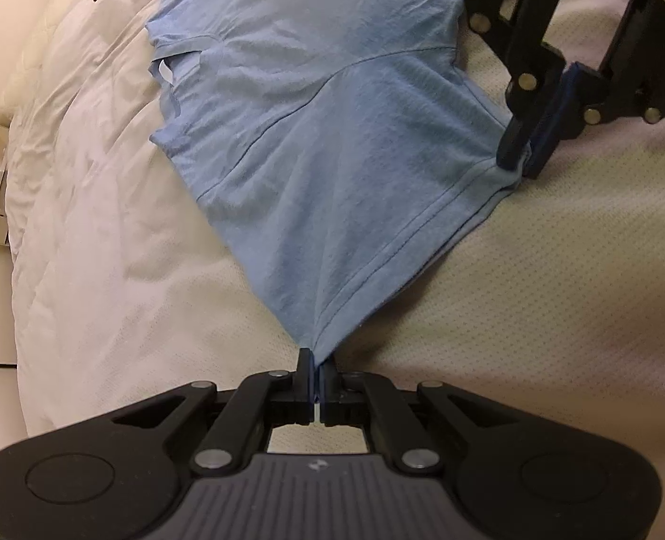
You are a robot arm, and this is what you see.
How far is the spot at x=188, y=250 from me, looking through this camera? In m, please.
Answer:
0.243
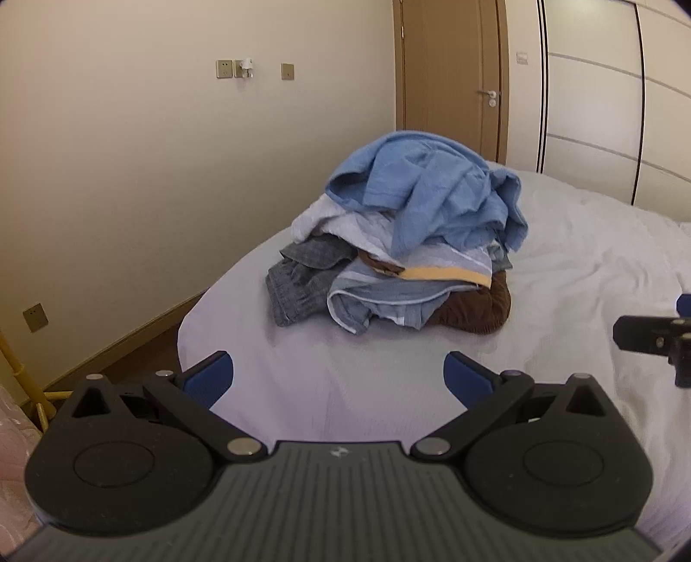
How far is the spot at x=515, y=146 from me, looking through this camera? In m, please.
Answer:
2.080
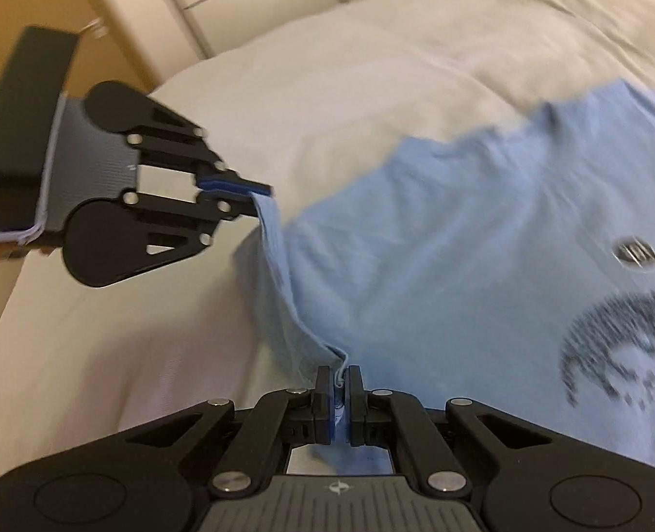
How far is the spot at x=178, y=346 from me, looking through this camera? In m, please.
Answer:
0.269
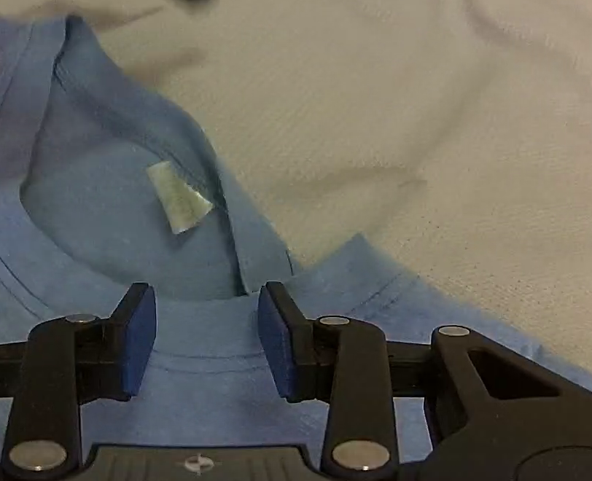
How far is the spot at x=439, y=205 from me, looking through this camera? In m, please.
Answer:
0.196
